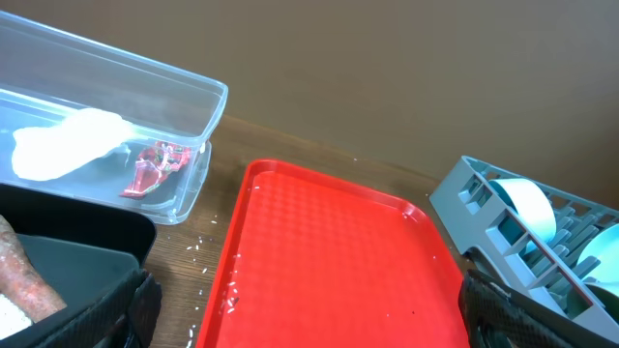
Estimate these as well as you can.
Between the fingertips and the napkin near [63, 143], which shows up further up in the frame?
The napkin near [63, 143] is further up in the frame.
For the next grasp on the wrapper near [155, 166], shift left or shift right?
Relative to the gripper, the wrapper near [155, 166] is on the left.
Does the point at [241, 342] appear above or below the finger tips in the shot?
The point at [241, 342] appears below the finger tips in the shot.
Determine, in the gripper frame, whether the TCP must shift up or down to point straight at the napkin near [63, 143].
In gripper coordinates, the vertical direction toward the napkin near [63, 143] is down.
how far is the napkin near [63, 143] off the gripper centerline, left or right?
Seen from the wrist camera, the napkin near [63, 143] is offset from the fingertips by 0.235 m to the left.
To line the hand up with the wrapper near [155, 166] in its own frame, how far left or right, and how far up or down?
The alignment correction needed for the wrapper near [155, 166] in the gripper's own frame is 0.160 m to the left and 0.062 m down.
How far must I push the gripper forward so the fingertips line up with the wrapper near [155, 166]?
Depth-wise, along the approach, the wrapper near [155, 166] lies in front of the fingers by 0.223 m.
